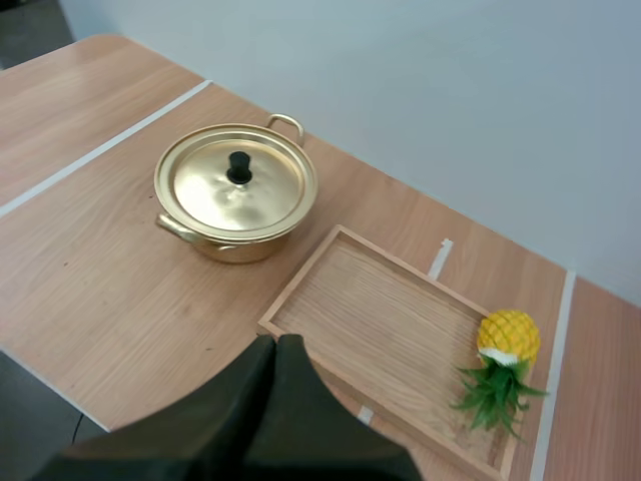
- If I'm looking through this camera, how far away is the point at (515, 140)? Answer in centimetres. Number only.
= 44
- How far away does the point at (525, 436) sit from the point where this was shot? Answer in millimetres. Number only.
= 378
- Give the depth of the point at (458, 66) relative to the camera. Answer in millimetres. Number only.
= 420
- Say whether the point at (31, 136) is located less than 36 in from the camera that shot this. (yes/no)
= Yes.
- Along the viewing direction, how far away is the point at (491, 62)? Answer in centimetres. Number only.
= 40
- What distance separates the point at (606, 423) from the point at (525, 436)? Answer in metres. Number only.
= 0.10
